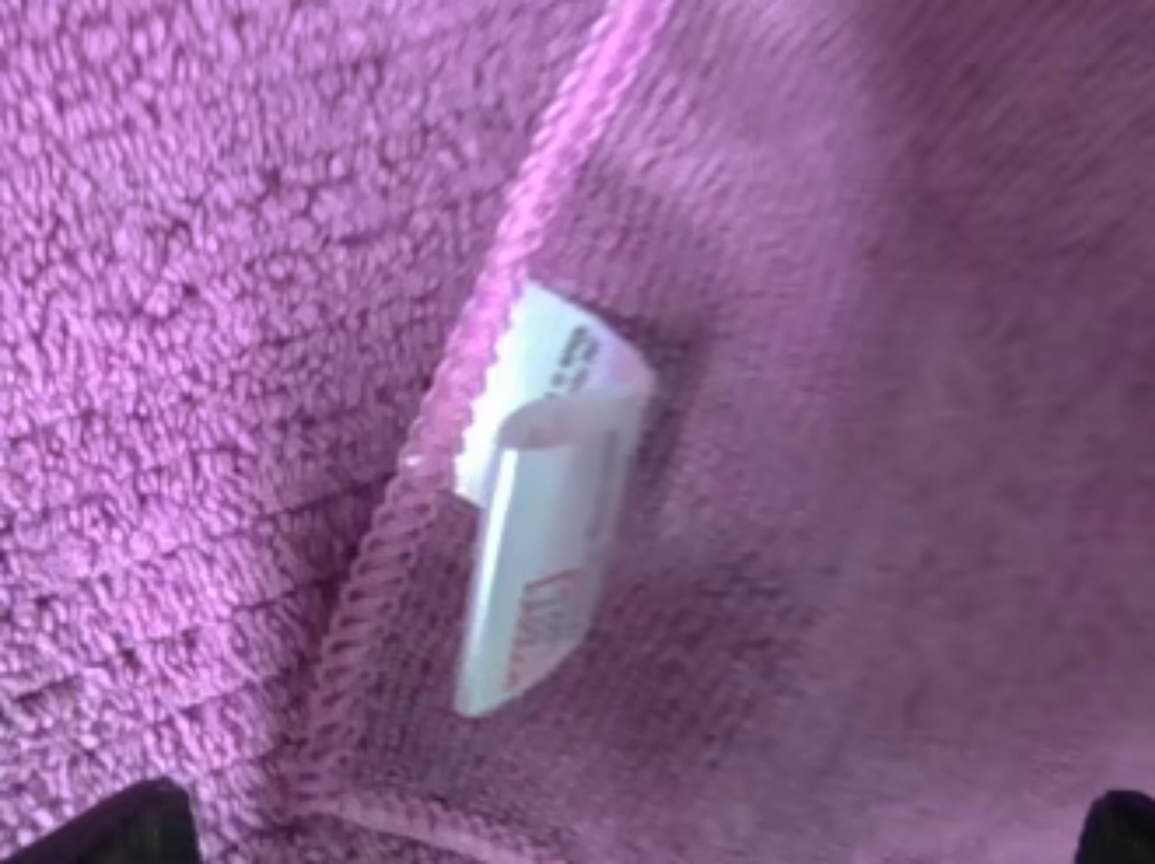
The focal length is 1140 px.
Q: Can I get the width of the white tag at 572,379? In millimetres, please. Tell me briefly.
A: Measured across, the white tag at 572,379 comes to 17 mm.
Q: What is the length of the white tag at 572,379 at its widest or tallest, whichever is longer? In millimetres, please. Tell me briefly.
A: At its longest, the white tag at 572,379 measures roughly 42 mm.
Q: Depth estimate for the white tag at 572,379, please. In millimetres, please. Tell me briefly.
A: Along the camera's viewing axis, the white tag at 572,379 is 112 mm out.
